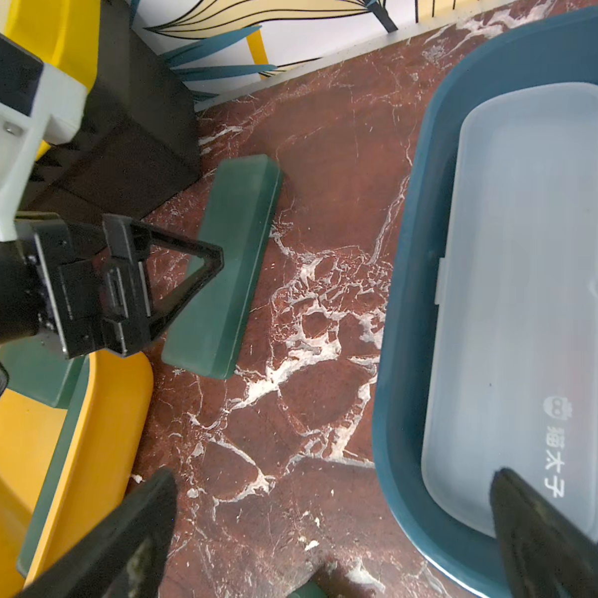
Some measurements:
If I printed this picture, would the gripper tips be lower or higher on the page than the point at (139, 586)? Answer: higher
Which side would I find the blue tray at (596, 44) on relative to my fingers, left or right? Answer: right
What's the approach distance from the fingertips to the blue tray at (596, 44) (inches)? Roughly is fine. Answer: 6
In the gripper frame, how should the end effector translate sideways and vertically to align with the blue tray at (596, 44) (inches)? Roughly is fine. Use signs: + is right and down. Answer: (5, -5)
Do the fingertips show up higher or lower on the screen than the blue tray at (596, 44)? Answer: lower
